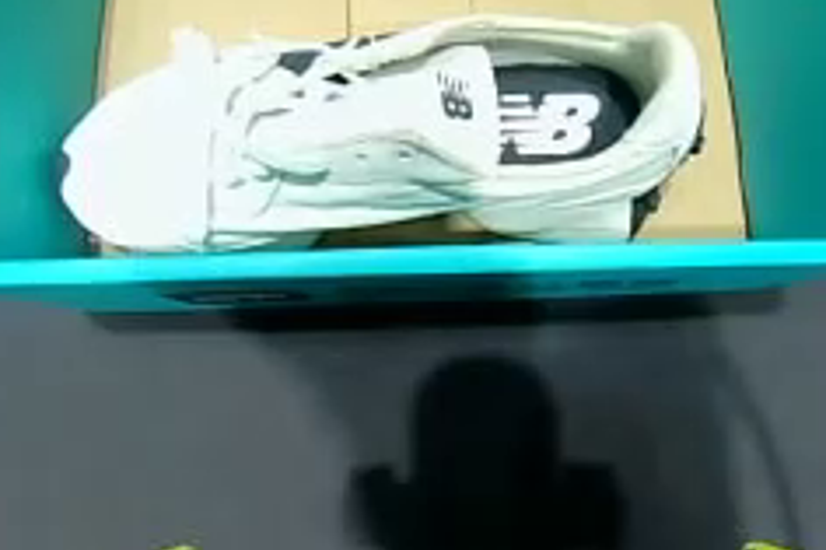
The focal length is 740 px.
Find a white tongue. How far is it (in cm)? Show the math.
Pixel: (435, 103)
Endpoints: (306, 110), (495, 110)
Span in the image = 495 - 306 = 189 px
Real span ≈ 7.4 cm
Distance = focal length × real span / span in the image = 740 × 7.4 / 189 = 29.0 cm
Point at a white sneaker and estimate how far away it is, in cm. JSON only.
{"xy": [537, 127], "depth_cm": 33.2}
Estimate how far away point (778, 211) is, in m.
0.348
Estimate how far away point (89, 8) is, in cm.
34.6
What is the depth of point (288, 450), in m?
0.359
